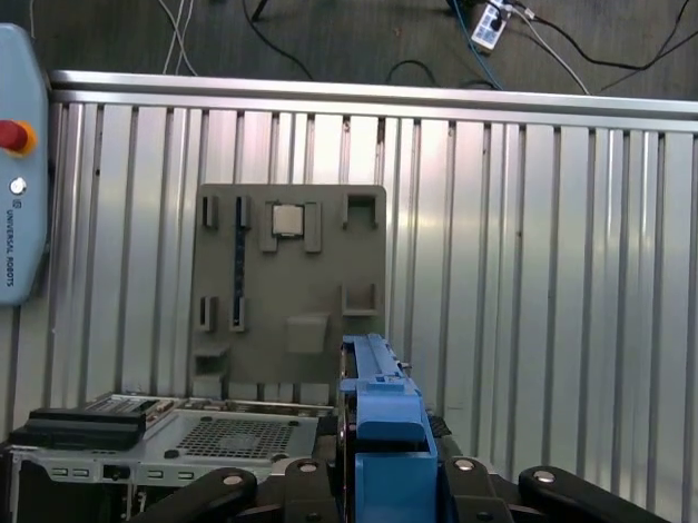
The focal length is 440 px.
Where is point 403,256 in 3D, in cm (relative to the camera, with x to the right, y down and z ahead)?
(6.1, -0.6, 49.4)

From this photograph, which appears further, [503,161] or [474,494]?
[503,161]

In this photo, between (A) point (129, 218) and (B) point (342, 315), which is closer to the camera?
(B) point (342, 315)

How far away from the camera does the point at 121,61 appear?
1.369 meters

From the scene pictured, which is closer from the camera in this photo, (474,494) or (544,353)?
(474,494)

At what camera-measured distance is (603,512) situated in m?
0.096

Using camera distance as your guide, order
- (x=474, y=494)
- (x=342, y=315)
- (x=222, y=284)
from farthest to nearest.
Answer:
(x=222, y=284)
(x=342, y=315)
(x=474, y=494)

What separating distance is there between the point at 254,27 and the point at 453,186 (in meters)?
1.155

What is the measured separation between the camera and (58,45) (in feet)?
4.515

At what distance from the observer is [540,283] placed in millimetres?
494

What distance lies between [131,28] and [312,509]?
1641 mm

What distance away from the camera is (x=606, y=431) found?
486 mm

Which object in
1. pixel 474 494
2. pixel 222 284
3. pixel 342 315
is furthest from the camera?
pixel 222 284

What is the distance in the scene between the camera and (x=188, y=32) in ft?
4.495

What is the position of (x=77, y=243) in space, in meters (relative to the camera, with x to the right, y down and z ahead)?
(-0.306, -0.021, 0.494)

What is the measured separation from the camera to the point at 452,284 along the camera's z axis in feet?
1.618

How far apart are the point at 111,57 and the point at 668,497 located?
5.483 feet

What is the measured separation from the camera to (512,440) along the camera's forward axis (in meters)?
0.486

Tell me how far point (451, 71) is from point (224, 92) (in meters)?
1.050

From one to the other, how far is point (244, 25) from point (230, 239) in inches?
45.24

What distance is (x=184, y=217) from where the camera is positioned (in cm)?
49.5

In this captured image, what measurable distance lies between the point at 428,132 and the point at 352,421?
0.425 meters

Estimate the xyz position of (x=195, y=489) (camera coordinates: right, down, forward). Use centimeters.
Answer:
(-3.6, 5.4, 10.3)
